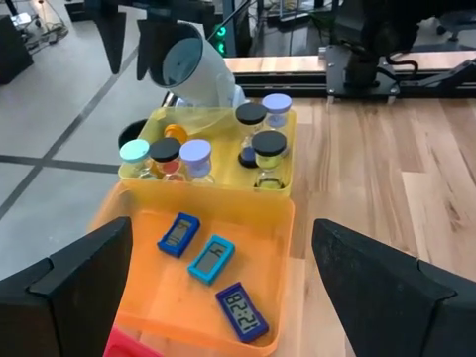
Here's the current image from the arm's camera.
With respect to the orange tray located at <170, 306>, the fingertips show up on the right side of the frame.
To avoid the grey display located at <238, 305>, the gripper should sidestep left.
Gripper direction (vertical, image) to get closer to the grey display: down.
